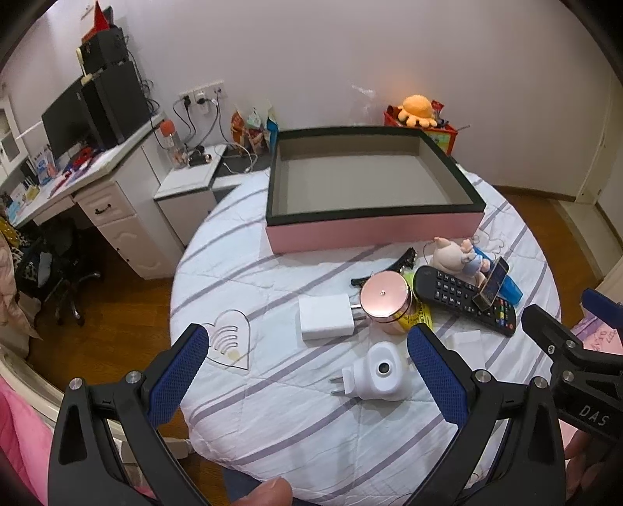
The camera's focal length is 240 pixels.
Suppose a robot labels objects in order along a horizontal pass, and the black remote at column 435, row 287 gets a later label than the white charger block at column 325, row 317. Did it start at the left or right? Answer: Left
Suppose the picture is rotated 270 degrees clockwise. Is the black remote then in the bottom or top half? Answer: Top
